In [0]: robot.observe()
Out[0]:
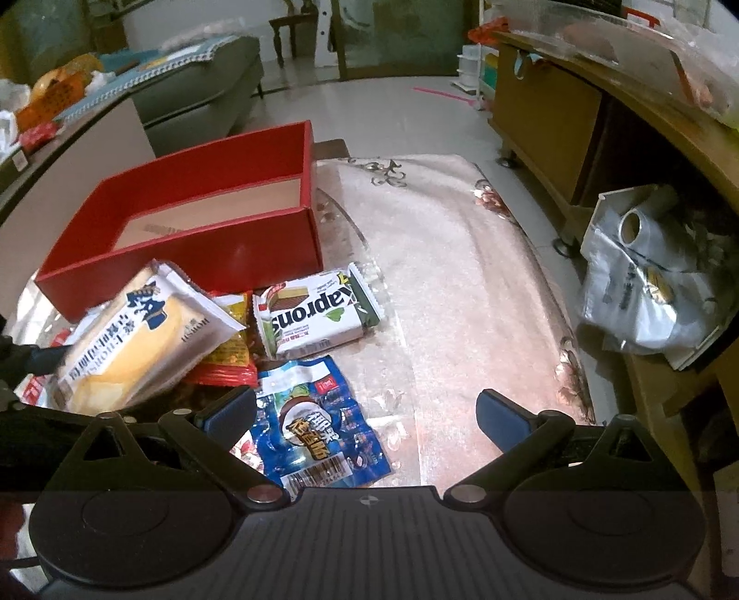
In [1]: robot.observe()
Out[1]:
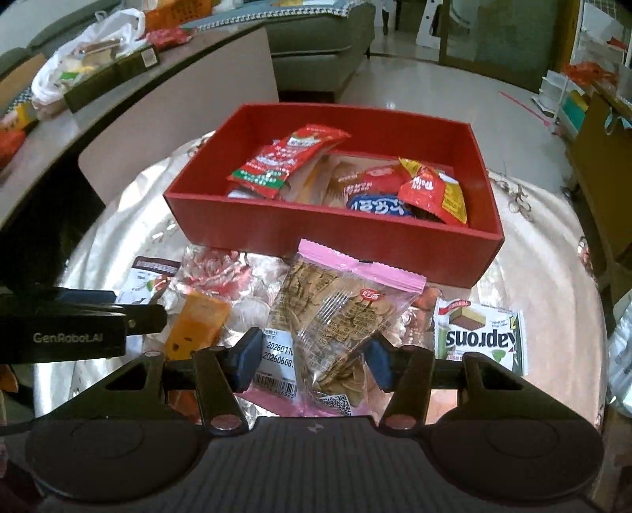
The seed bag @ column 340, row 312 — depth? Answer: 13.3 cm
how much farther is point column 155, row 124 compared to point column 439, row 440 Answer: 33.3 cm
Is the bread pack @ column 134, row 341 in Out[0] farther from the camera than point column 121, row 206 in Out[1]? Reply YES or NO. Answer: NO
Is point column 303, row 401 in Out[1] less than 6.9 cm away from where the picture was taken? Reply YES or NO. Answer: NO
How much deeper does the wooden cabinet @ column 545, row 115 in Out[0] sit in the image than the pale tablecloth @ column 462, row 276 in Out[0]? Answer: 26.3 cm
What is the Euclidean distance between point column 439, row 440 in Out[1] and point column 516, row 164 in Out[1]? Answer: 101.9 cm
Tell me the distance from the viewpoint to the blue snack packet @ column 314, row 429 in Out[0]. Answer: 18.9 cm
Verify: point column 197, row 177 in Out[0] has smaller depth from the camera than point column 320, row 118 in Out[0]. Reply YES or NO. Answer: YES
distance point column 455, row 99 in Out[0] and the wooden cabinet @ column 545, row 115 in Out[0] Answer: 88.5 cm
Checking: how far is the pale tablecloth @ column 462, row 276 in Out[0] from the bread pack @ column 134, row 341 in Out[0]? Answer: 24.0 cm
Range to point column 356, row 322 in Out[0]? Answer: 22.9 cm
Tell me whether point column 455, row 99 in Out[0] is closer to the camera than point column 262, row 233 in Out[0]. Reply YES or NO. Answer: NO
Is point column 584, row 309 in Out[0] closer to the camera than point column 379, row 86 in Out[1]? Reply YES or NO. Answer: YES
